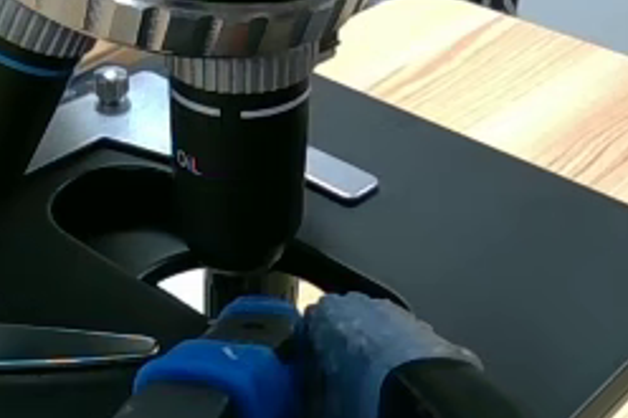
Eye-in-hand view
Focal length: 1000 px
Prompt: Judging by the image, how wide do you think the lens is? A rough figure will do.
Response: 2 centimeters

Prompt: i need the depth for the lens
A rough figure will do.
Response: 15 centimeters

